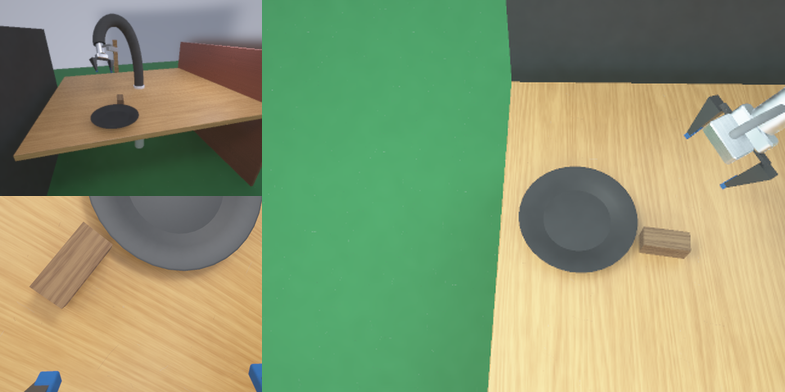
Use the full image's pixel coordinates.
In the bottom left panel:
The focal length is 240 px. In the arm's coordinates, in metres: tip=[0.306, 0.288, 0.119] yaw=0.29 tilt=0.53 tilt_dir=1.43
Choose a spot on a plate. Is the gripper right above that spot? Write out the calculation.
Plate: pixel (176, 209)
Going straight down, the gripper lands at: (117, 316)
Offset right in the image ≈ 0.089 m
Offset up in the image ≈ 0.148 m
Image right, in the arm's axes = (cos(yaw), sin(yaw)) = (cos(0.29), sin(0.29)) = (0.958, 0.286)
Image up, in the arm's axes = (-sin(yaw), cos(yaw)) = (-0.286, 0.958)
Move = offset right × image right + offset up × image up = 0.089 × (0.958, 0.286) + 0.148 × (-0.286, 0.958) = (0.043, 0.167) m
Goal = tip + move = (0.306, 0.288) + (0.043, 0.167) = (0.349, 0.455) m
Length of the move = √(0.043² + 0.167²) = 0.172 m
Lined up (within 0.02 m)? 0.172 ≥ 0.02, so no
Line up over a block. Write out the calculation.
Block: pixel (71, 266)
Going straight down, the gripper lands at: (117, 316)
Offset right in the image ≈ -0.053 m
Offset up in the image ≈ 0.067 m
Image right, in the arm's axes = (cos(yaw), sin(yaw)) = (cos(0.29), sin(0.29)) = (0.958, 0.286)
Image up, in the arm's axes = (-sin(yaw), cos(yaw)) = (-0.286, 0.958)
Move = offset right × image right + offset up × image up = -0.053 × (0.958, 0.286) + 0.067 × (-0.286, 0.958) = (-0.070, 0.049) m
Goal = tip + move = (0.306, 0.288) + (-0.070, 0.049) = (0.236, 0.337) m
Length of the move = √((-0.070)² + 0.049²) = 0.085 m
Lined up already (within 0.02 m)? 0.085 ≥ 0.02, so no
